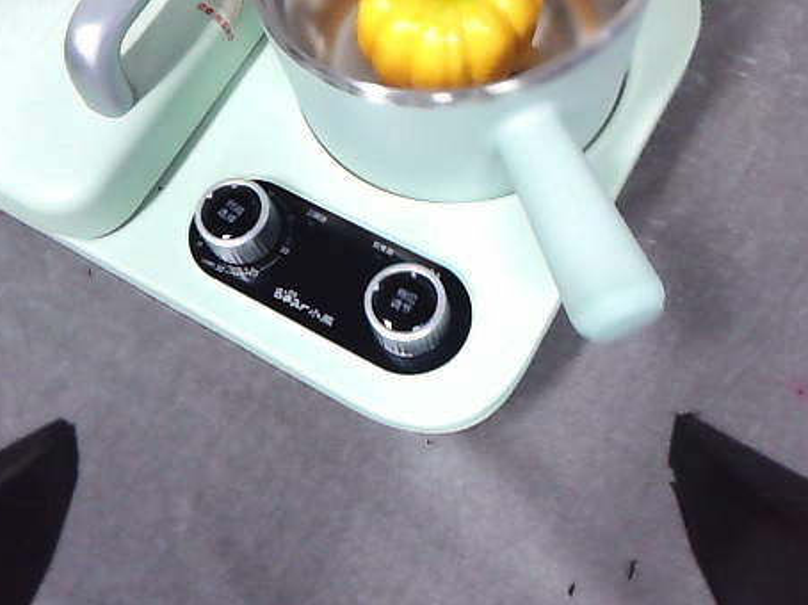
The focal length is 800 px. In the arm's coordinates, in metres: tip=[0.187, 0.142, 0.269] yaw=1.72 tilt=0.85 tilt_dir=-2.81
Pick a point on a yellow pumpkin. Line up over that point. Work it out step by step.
Yellow pumpkin: at (451, 0)
Going straight down, the gripper lands at: (481, 577)
Gap right in the picture ≈ 0.005 m (measured in the arm's xy plane; from this camera angle, the point appears left of the landing spot)
Gap up in the picture ≈ 0.207 m
Picture right, in the arm's axes = (cos(yaw), sin(yaw)) = (cos(1.72), sin(1.72)) = (-0.149, 0.989)
Picture up, in the arm's axes = (-sin(yaw), cos(yaw)) = (-0.989, -0.149)
Move = gap right · picture right + gap up · picture up = 0.005 · (-0.149, 0.989) + 0.207 · (-0.989, -0.149) = (-0.205, -0.026) m
Goal = tip + move = (0.187, 0.142) + (-0.205, -0.026) = (-0.018, 0.116) m
Length of the move = √((-0.205)² + (-0.026)²) = 0.207 m
Already lined up (within 0.02 m)? 0.207 ≥ 0.02, so no
